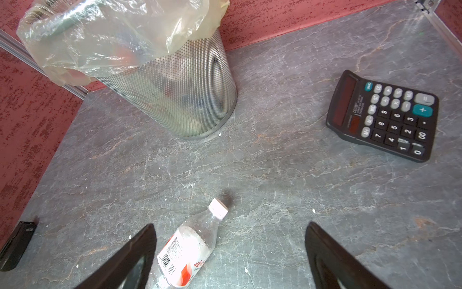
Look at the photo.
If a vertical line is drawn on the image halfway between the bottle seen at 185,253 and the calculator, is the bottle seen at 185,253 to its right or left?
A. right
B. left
B
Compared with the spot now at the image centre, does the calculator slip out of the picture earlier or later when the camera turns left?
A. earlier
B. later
A
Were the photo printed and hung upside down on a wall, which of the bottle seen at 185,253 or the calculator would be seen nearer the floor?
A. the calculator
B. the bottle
A
